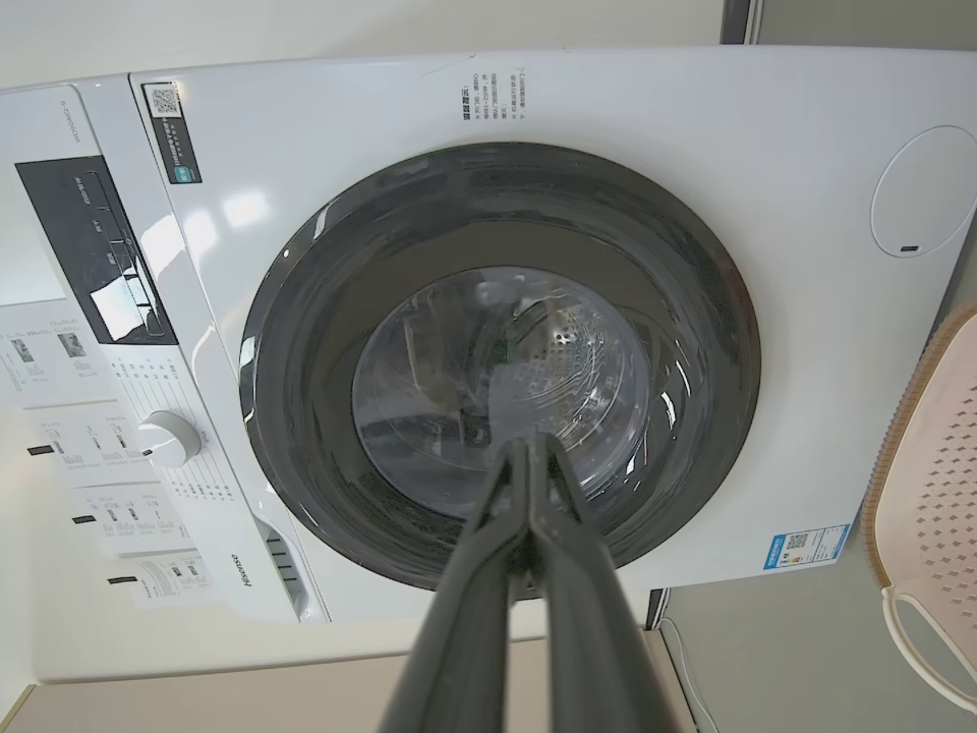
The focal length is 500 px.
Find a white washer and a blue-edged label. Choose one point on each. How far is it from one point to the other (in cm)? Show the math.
White washer: pixel (749, 179), depth ≈ 36.9 cm
Blue-edged label: pixel (798, 548), depth ≈ 60.1 cm
Difference across the image ≈ 39.4 cm
Depth difference = 60.1 − 36.9 = 23.2 cm
Distance = √(difference across the image² + depth difference²) = √(39.4² + 23.2²) = 45.7 cm
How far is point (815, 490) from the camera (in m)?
0.550
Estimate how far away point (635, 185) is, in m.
0.354
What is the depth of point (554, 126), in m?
0.342
